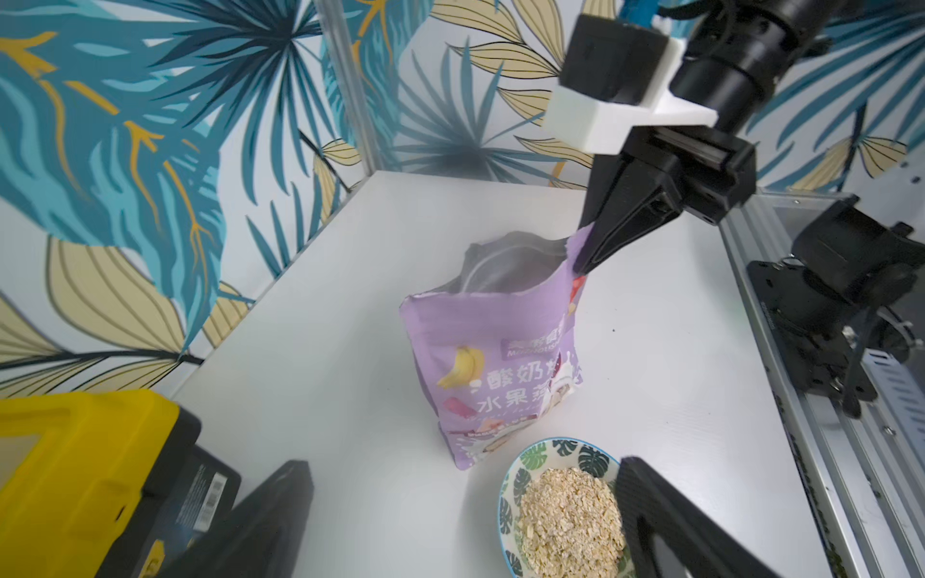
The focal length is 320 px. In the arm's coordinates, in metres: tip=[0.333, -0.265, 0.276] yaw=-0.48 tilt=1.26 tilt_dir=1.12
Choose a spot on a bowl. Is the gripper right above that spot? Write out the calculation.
Bowl: pixel (557, 452)
Spot straight below the gripper: below the image
Gap right in the image: about 0.071 m
Gap up in the image: about 0.081 m
Image right, in the arm's axes = (cos(yaw), sin(yaw)) = (cos(-0.48), sin(-0.48)) = (0.887, -0.462)
Image up, in the arm's axes = (-sin(yaw), cos(yaw)) = (0.462, 0.887)
Move = gap right * image right + gap up * image up = 0.071 * (0.887, -0.462) + 0.081 * (0.462, 0.887) = (0.100, 0.039) m
New position = tip + move = (0.333, -0.265) + (0.100, 0.039) = (0.433, -0.226) m
Distance to move = sqrt(0.100^2 + 0.039^2) = 0.107 m
Lined up (within 0.02 m)? 0.107 >= 0.02, so no
